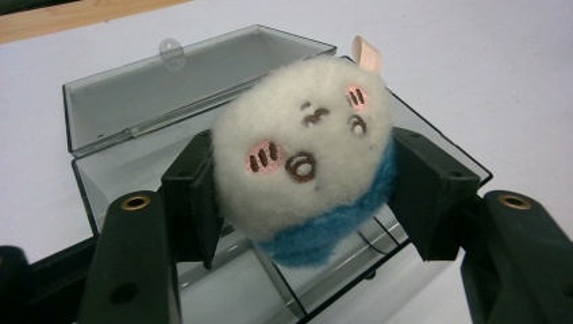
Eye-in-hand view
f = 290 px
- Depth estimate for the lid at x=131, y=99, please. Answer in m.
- 0.237 metres
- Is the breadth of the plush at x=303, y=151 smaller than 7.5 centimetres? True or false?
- true
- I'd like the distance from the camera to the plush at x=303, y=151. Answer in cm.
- 7.4 centimetres
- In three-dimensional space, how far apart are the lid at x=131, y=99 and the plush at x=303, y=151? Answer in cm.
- 21.5 centimetres
